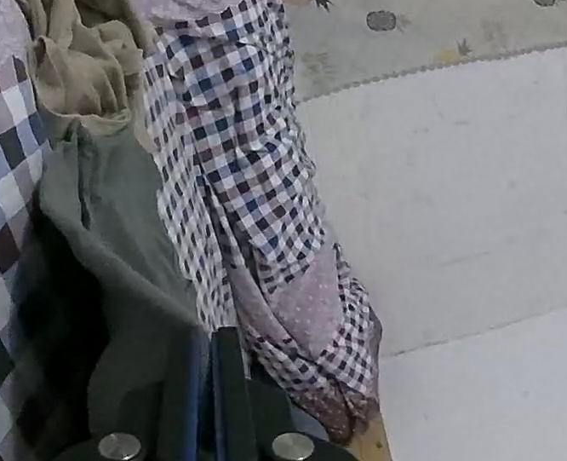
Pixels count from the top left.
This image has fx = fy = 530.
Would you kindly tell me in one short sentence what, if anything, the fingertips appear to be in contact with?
The fingertips appear to be touching grey-green fabric.
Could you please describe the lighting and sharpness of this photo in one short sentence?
The lighting is fairly dim and the image is slightly soft, with dark shadows at the lower left.
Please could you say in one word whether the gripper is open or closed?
Closed
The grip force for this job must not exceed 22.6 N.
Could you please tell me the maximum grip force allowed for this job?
22.6 N
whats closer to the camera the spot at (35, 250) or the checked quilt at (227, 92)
the spot at (35, 250)
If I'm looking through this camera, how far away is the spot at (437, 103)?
1.61 metres
